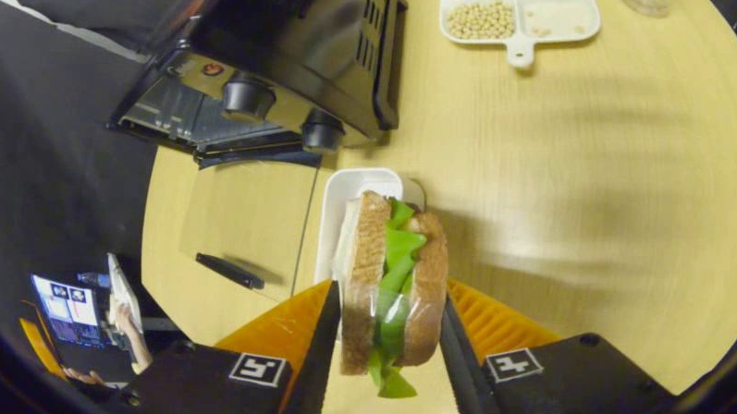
[request] Looking at this photo, what's the depth of the point at x=539, y=97? (in inches)
[reply] Estimated at 7.2 in.
[request] The point at x=587, y=113 or the point at x=222, y=350, farther from camera?
[reply] The point at x=587, y=113 sits farther back.
[request] How do the point at x=307, y=233 and the point at x=512, y=84 compare, which is closer to the camera?
[reply] I'd say the point at x=512, y=84.
[request] Distance of the point at x=254, y=251 from the lens? (in inches)
[reply] It's 13.5 in away.
[request] Estimate depth: the point at x=498, y=111. (in inches)
[reply] It's about 8.0 in away.
